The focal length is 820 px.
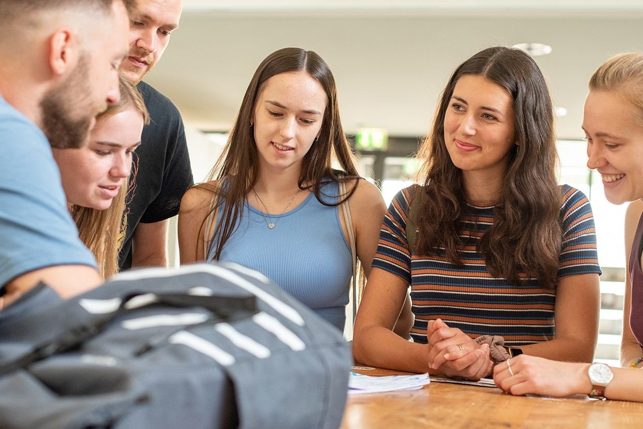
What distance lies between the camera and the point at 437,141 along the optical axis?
85.1 inches

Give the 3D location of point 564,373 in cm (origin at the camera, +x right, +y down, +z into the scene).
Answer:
(43, 28, 147)

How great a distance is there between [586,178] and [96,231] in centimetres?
835

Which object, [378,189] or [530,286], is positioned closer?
[530,286]

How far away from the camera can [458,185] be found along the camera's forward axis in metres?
2.08

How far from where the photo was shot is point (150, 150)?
226 centimetres

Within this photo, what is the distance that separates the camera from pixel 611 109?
1705 mm

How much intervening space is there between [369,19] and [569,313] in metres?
3.32

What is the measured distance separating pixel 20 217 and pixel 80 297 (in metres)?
0.16

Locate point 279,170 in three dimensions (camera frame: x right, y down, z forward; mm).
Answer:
(-120, -124, 2319)

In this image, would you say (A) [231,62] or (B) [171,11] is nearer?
(B) [171,11]

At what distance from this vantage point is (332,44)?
5.50 metres

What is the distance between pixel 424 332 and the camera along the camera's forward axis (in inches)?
76.8

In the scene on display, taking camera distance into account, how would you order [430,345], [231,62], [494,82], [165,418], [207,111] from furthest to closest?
[207,111] > [231,62] > [494,82] > [430,345] > [165,418]

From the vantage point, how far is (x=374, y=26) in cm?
502

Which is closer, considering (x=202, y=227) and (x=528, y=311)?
(x=528, y=311)

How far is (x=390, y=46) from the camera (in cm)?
554

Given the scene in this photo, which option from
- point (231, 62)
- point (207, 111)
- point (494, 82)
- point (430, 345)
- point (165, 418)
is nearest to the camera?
point (165, 418)

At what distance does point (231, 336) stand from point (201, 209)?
1.48 meters

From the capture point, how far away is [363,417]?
110 centimetres

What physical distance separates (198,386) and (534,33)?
4.64 metres

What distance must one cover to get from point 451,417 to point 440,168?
103 centimetres

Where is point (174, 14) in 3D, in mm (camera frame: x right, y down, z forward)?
(-395, -537, 2180)
